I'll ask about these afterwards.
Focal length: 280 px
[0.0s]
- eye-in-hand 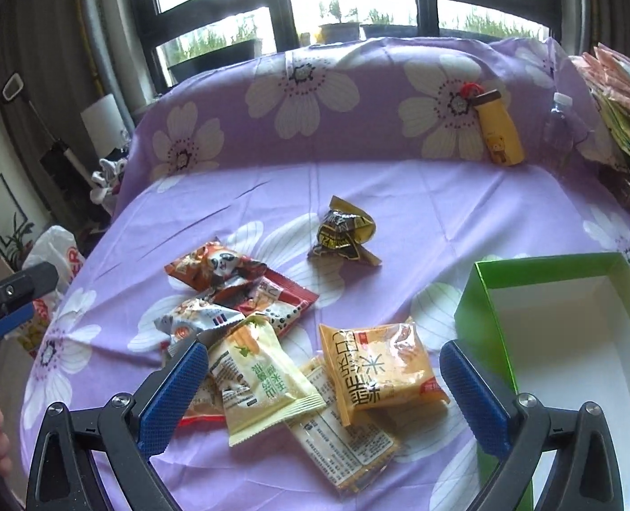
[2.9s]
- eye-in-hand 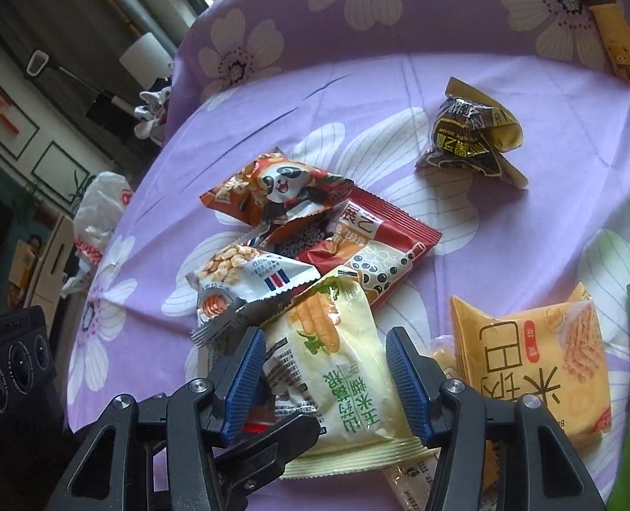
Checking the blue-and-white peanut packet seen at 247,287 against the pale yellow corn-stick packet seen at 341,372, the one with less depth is the pale yellow corn-stick packet.
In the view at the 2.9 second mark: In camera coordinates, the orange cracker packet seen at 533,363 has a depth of seventy-one millimetres.
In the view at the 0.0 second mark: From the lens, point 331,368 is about one hundred eighty-six millimetres away.
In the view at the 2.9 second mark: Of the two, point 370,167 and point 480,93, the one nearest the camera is point 480,93.
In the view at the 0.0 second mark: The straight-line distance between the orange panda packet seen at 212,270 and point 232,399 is one hundred thirty-one millimetres.
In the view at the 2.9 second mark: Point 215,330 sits one hundred thirty-three millimetres from the camera.
